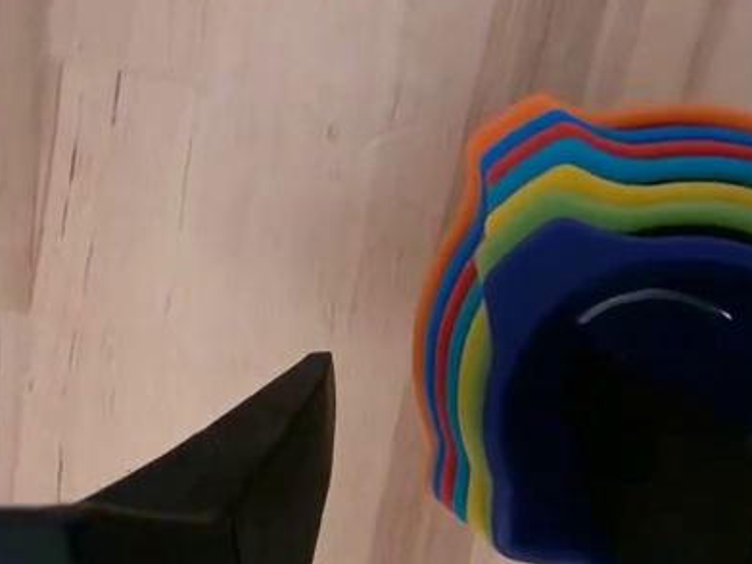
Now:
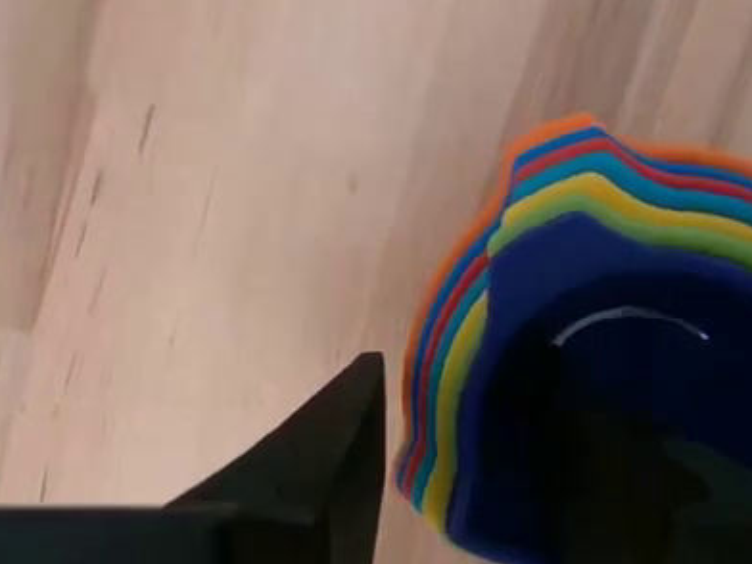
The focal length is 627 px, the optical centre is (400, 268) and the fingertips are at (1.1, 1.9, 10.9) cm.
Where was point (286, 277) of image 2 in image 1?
[276, 237]
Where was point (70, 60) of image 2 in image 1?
[28, 35]
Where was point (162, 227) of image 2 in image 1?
[143, 196]
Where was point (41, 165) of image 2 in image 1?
[13, 148]
